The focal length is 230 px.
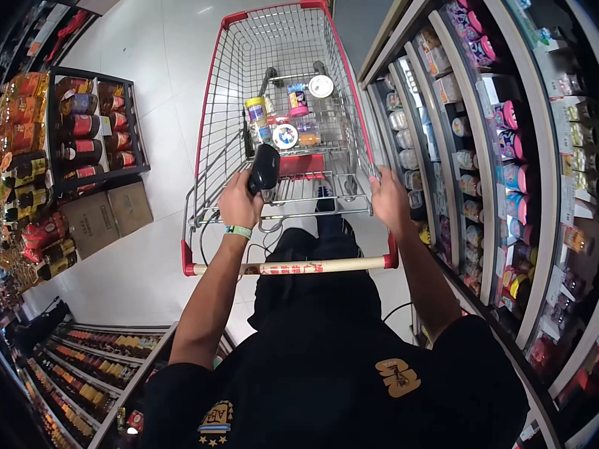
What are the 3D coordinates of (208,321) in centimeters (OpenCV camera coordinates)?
(-14.6, 15.4, 32.5)

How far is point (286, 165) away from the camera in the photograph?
28.92 inches

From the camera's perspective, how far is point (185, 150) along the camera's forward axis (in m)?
1.344

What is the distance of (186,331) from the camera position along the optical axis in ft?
0.991

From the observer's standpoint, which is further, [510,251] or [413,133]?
[413,133]

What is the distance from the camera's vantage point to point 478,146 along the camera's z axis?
1.408ft

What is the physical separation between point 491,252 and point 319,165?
58.2 centimetres

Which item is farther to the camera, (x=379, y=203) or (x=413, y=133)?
(x=413, y=133)

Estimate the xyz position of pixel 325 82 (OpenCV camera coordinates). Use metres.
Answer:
(0.096, -0.544, 0.764)

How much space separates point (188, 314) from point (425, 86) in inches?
34.57

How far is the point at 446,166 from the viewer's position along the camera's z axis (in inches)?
25.55

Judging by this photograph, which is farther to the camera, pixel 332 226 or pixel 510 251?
pixel 332 226

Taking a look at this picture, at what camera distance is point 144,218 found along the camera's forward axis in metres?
1.405

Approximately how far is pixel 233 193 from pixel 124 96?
66.79 inches

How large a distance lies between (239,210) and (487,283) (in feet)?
2.378

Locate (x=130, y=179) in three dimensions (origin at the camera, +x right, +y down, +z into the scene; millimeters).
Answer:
(-1193, -325, 1294)

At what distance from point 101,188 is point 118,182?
0.149m

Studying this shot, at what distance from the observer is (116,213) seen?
114.3 centimetres

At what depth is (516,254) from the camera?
467mm

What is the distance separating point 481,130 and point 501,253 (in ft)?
1.122

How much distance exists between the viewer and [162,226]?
1503 millimetres
